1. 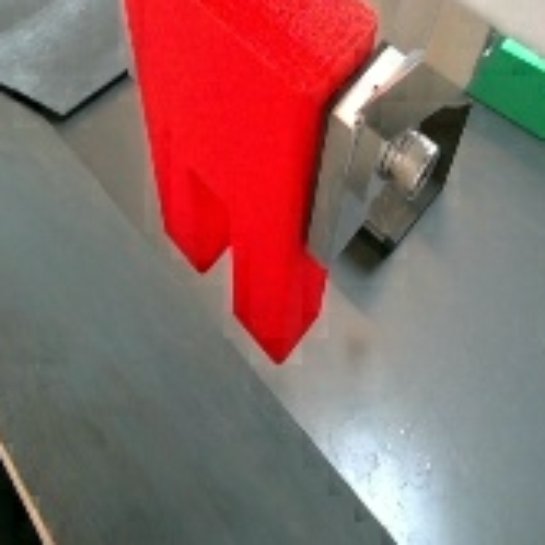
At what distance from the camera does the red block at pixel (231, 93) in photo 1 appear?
11.9 cm.
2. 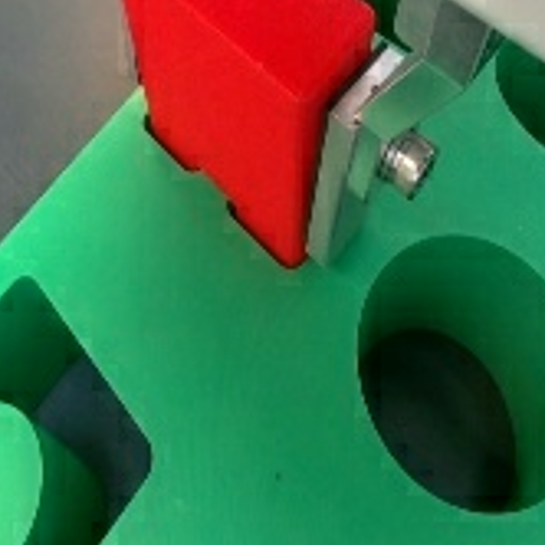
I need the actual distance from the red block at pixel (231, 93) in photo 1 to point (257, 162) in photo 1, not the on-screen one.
1.4 cm.
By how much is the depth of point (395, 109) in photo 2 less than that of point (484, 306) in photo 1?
31.8 cm.
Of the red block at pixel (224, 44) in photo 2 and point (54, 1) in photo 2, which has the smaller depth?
The red block at pixel (224, 44) in photo 2.
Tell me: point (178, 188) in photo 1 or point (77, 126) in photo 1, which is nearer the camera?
Point (178, 188) in photo 1.
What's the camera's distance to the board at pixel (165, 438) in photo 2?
12.7 cm.
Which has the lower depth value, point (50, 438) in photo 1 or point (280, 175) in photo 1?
Point (280, 175) in photo 1.
